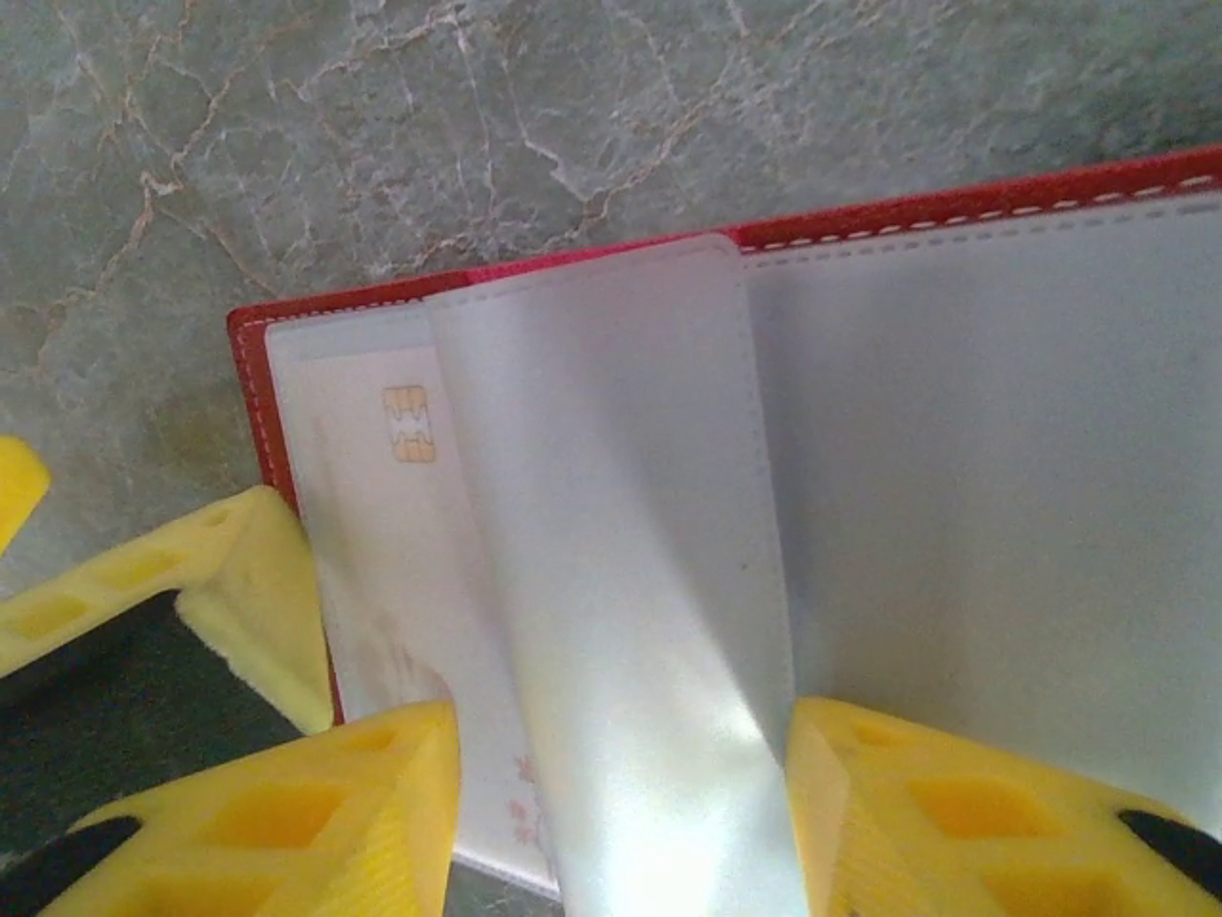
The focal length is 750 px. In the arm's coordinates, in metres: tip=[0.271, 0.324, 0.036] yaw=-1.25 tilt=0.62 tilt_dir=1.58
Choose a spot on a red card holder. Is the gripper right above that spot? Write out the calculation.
Red card holder: at (955, 203)
Going straight down, the gripper lands at: (621, 733)
Error right in the picture ≈ 0.029 m
Error up in the picture ≈ 0.062 m
Picture right, in the arm's axes = (cos(yaw), sin(yaw)) = (cos(-1.25), sin(-1.25)) = (0.315, -0.949)
Picture up, in the arm's axes = (-sin(yaw), cos(yaw)) = (0.949, 0.315)
Move = error right × picture right + error up × picture up = 0.029 × (0.315, -0.949) + 0.062 × (0.949, 0.315) = (0.068, -0.008) m
Goal = tip + move = (0.271, 0.324) + (0.068, -0.008) = (0.339, 0.316) m
Distance to move = √(0.068² + (-0.008)²) = 0.068 m
Lined up (within 0.02 m)? 0.068 ≥ 0.02, so no
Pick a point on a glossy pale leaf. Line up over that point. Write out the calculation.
Glossy pale leaf: at (631, 575)
Going straight down, the gripper lands at: (621, 733)
Error right in the picture ≈ 0.002 m
Error up in the picture ≈ 0.022 m
Picture right, in the arm's axes = (cos(yaw), sin(yaw)) = (cos(-1.25), sin(-1.25)) = (0.315, -0.949)
Picture up, in the arm's axes = (-sin(yaw), cos(yaw)) = (0.949, 0.315)
Move = error right × picture right + error up × picture up = 0.002 × (0.315, -0.949) + 0.022 × (0.949, 0.315) = (0.022, 0.005) m
Goal = tip + move = (0.271, 0.324) + (0.022, 0.005) = (0.293, 0.329) m
Distance to move = √(0.022² + 0.005²) = 0.023 m
Lined up already (within 0.02 m)? 0.023 ≥ 0.02, so no
